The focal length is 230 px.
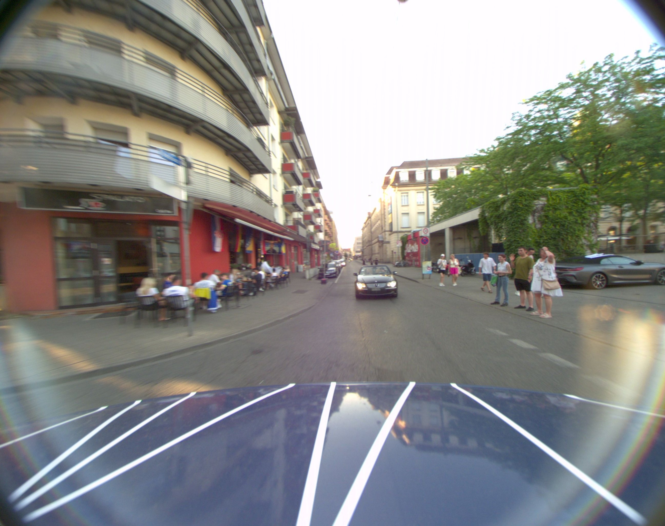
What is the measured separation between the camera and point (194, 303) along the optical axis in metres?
6.29

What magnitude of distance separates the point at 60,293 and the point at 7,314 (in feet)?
8.45

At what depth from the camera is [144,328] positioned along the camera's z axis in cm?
622

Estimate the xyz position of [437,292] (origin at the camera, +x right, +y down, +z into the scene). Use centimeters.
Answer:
(513, 134, 1153)

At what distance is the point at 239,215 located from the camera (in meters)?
10.9

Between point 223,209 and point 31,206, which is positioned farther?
point 223,209

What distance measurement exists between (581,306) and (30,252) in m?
17.5

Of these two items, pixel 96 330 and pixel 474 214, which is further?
pixel 474 214

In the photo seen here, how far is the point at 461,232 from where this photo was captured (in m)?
22.7

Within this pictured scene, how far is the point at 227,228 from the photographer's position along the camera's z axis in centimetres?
1160

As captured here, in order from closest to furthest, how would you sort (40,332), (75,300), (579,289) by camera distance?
(40,332) < (75,300) < (579,289)

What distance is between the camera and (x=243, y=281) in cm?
1090

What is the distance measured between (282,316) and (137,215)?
559cm

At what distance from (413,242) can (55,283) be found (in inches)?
1363

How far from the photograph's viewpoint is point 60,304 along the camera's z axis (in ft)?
24.9

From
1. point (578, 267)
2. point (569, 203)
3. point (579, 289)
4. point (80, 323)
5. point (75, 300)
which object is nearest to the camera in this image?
point (80, 323)

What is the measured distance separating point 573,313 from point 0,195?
54.4 feet

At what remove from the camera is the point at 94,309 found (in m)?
7.86

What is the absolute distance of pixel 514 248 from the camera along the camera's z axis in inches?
519

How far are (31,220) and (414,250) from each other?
34423mm

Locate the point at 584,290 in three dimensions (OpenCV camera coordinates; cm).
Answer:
(1058, 107, 988)

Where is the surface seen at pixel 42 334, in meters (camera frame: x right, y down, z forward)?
(-7.27, 1.72, 5.83)
